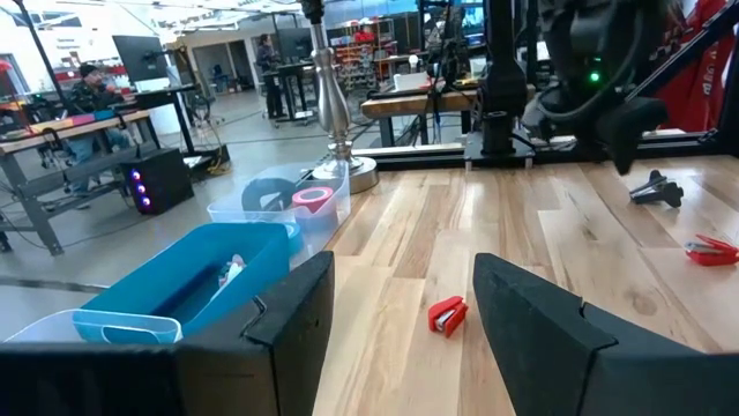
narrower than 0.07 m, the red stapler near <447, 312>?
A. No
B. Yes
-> B
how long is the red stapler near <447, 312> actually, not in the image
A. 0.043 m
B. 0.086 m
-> A
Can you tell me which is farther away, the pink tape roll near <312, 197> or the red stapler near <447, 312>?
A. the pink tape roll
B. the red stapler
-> A
